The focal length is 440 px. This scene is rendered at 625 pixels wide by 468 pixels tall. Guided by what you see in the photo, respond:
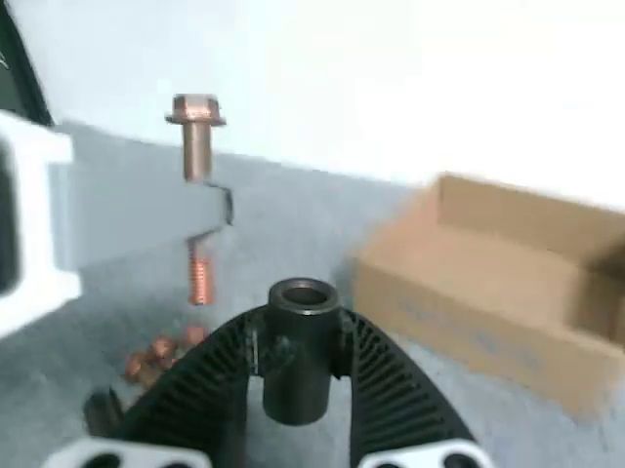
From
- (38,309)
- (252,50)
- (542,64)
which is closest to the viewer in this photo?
(38,309)

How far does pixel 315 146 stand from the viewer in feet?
1.711

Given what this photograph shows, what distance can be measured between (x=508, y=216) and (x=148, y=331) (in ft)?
0.953

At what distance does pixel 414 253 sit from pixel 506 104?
6.82 inches

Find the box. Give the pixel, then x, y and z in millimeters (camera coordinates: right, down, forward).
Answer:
(468, 321), at (81, 49, 249)

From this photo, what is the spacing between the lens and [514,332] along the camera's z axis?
234mm

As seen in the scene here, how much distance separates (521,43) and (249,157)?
331 mm

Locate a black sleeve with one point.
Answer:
(99, 409)

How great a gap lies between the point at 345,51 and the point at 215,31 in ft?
0.524

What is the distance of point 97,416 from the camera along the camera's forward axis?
0.233 meters

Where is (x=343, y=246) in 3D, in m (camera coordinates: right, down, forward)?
(0.016, 0.010, 0.385)

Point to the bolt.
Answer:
[196,136]

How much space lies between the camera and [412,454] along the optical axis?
7.5cm

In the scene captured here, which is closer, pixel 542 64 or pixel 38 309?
pixel 38 309

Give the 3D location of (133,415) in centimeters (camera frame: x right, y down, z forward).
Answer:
(-3.4, 3.2, 7.9)

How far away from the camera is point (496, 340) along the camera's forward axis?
24.3 centimetres

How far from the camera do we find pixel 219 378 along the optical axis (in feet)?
0.305

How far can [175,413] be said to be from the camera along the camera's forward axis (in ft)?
0.270

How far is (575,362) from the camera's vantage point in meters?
0.221

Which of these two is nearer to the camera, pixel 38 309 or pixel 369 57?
pixel 38 309
